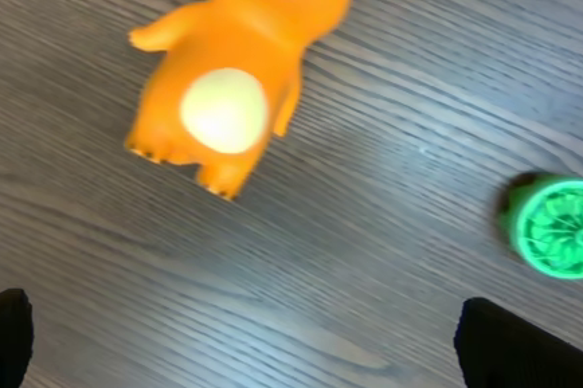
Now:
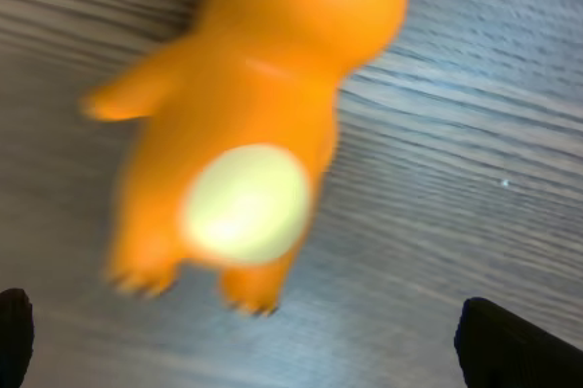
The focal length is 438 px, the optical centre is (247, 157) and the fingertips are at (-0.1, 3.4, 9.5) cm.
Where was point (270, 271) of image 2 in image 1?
[233, 168]
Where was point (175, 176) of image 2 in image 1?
[180, 83]
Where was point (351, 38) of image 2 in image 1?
[311, 13]
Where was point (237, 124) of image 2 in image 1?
[226, 54]
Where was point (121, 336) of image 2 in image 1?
[119, 232]
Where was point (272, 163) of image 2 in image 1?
[244, 83]
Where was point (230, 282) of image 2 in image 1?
[203, 172]
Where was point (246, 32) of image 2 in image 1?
out of view
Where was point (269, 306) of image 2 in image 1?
[229, 193]
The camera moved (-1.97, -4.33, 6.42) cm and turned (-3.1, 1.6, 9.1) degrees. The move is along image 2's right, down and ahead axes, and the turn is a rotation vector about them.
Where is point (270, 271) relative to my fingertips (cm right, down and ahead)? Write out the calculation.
Match in image 1: (233, 168)
Lens distortion: small
Corrected for the turn = (233, 168) rotated by (3.1, -1.6, -9.1) degrees = (221, 147)
Disparity in y = 147 - 271 = -124 px
Pixels from centre = 147 - 157 = -10 px
Depth = (focal length * move down - pixels from centre * move ahead) / disparity = (438 * (-4.33) - (-10) * 6.42) / (-124) = (-1896.54 - (-64.2)) / (-124) = -1832.34 / (-124) = 14.8 cm
Right of the camera = (x - centre x) * depth / focal length = (270 - 247) * 14.8 / 438 = 0.8 cm
Down from the camera = (y - centre y) * depth / focal length = (271 - 157) * 14.8 / 438 = 3.9 cm
Offset = (right, down, depth) - fingertips = (0.8, 3.9, 14.8) - (-0.1, 3.4, 9.5) = (0.9, 0.5, 5.3) cm
If I closed now, would that point be between the fingertips? no
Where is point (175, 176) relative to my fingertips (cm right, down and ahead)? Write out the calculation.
Match in image 1: (180, 83)
Lens distortion: small
Corrected for the turn = (180, 83) rotated by (3.1, -1.6, -9.1) degrees = (154, 71)
Disparity in y = 71 - 176 = -105 px
Pixels from centre = 71 - 157 = -86 px
Depth = (focal length * move down - pixels from centre * move ahead) / disparity = (438 * (-4.33) - (-86) * 6.42) / (-105) = (-1896.54 - (-552.12)) / (-105) = -1344.42 / (-105) = 12.8 cm
Right of the camera = (x - centre x) * depth / focal length = (175 - 247) * 12.8 / 438 = -2.1 cm
Down from the camera = (y - centre y) * depth / focal length = (176 - 157) * 12.8 / 438 = 0.6 cm
Offset = (right, down, depth) - fingertips = (-2.1, 0.6, 12.8) - (-0.1, 3.4, 9.5) = (-2.0, -2.8, 3.3) cm
If I closed now, would that point be between the fingertips? no
